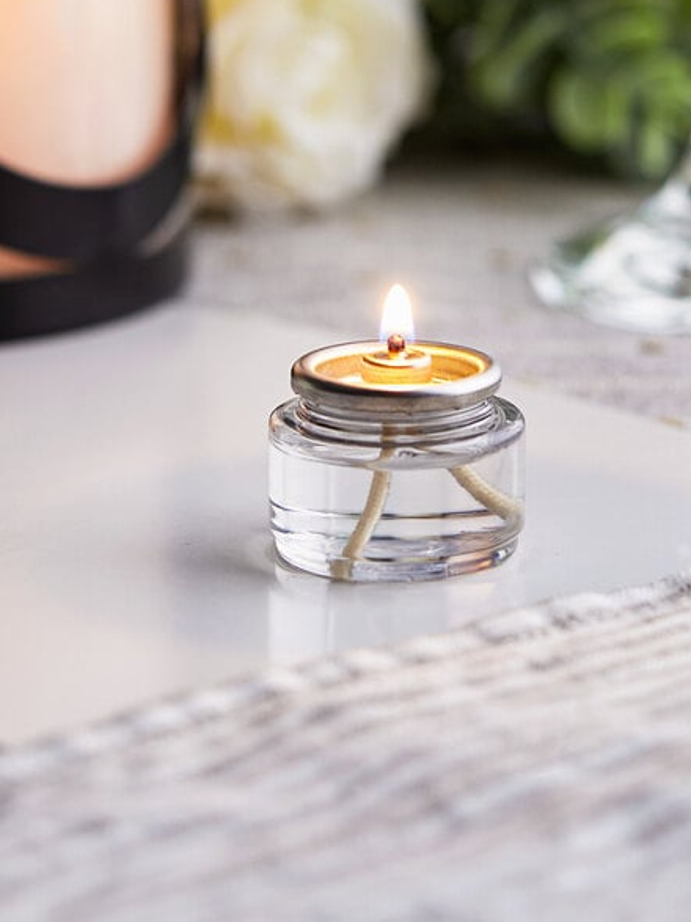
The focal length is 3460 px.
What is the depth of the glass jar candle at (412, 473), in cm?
56.7
